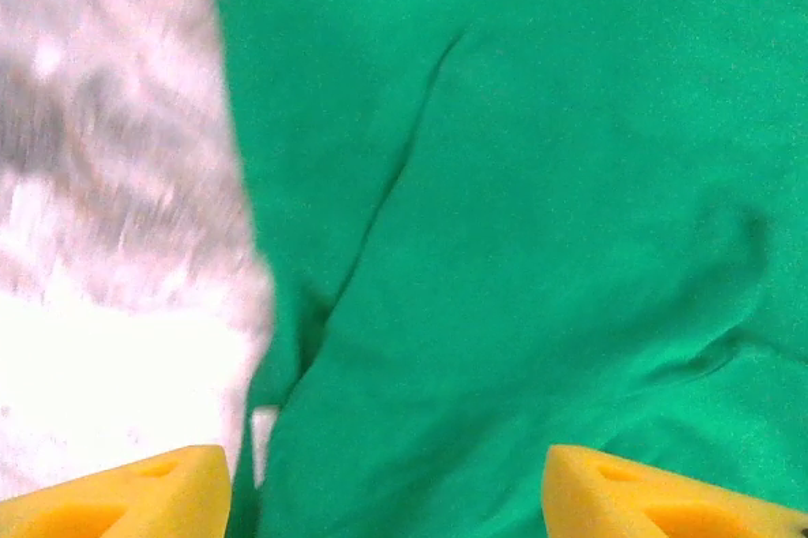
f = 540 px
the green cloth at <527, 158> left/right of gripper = right
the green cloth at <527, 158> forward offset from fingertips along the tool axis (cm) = 15.9
